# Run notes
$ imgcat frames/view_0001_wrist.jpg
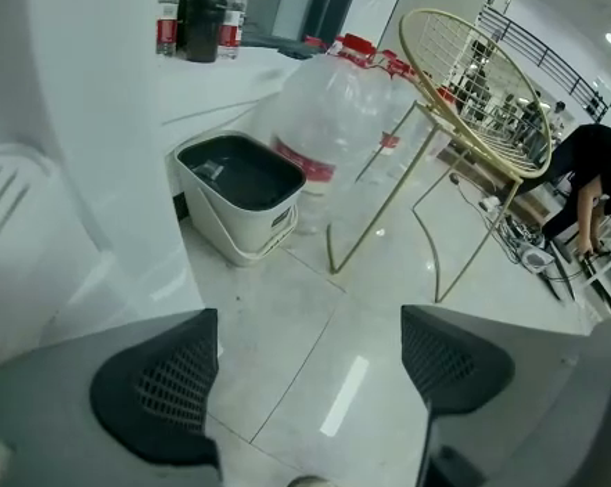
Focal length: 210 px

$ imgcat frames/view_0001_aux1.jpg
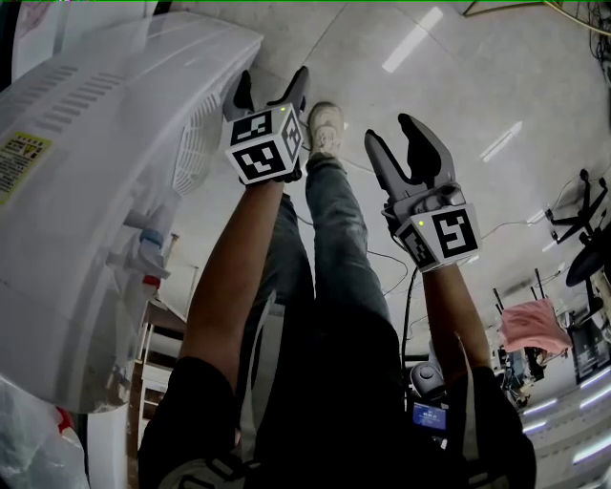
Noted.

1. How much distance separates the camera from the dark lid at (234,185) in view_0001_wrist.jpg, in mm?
Depth: 454 millimeters.
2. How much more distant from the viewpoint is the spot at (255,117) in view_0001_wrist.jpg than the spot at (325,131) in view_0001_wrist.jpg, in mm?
Depth difference is 118 millimeters.
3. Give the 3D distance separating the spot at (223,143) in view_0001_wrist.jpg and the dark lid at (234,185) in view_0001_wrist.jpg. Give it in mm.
About 119 millimeters, straight-line.
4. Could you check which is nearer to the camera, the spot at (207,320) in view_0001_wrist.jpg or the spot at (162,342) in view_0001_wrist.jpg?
The spot at (162,342) in view_0001_wrist.jpg is nearer.
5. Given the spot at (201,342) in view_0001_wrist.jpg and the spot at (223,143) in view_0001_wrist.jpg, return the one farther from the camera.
I'd go with the spot at (223,143) in view_0001_wrist.jpg.
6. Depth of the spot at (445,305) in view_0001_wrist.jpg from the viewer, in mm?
I'd estimate 624 millimeters.
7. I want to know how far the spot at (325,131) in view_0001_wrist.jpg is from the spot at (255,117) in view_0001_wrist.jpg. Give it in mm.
Somewhere around 247 millimeters.
